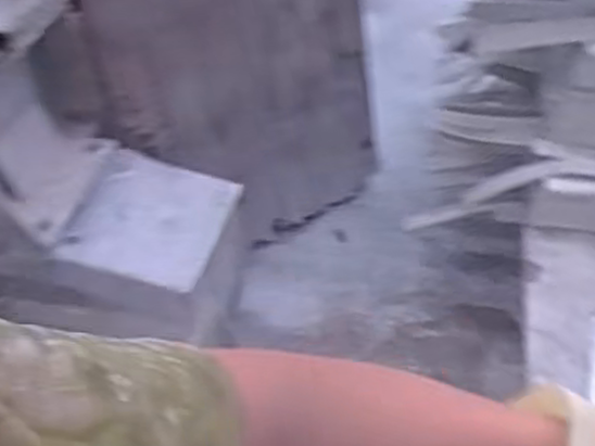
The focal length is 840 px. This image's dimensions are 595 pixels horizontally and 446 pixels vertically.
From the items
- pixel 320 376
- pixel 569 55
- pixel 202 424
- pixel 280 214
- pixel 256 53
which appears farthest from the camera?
pixel 280 214

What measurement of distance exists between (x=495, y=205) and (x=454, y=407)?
3.786 feet

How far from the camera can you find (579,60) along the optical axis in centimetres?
140.0

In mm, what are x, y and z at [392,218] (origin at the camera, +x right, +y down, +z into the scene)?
(209, -10, 1832)

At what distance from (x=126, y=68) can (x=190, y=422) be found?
121.9 cm

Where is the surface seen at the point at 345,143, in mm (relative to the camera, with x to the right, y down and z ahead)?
(107, -176, 1856)

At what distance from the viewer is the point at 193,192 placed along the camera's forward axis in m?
1.438

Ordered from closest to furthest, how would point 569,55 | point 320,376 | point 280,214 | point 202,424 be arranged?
point 202,424
point 320,376
point 569,55
point 280,214

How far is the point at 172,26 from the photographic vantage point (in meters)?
1.444

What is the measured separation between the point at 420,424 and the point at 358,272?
139.9 cm

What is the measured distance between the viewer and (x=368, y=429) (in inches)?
16.02

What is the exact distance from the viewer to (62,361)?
286 millimetres

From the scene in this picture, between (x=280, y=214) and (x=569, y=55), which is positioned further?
(x=280, y=214)

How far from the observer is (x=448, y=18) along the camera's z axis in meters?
2.038

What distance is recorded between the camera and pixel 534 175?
1.445m

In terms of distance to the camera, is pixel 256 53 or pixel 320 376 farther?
pixel 256 53

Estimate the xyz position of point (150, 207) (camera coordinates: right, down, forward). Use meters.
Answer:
(-0.245, -0.025, 1.410)

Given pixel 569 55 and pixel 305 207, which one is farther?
pixel 305 207

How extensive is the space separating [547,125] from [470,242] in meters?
0.356

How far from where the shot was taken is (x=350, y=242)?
184.1 cm

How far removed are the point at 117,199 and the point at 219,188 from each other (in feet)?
0.559

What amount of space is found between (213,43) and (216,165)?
25.2 centimetres

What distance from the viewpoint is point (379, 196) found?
74.82 inches
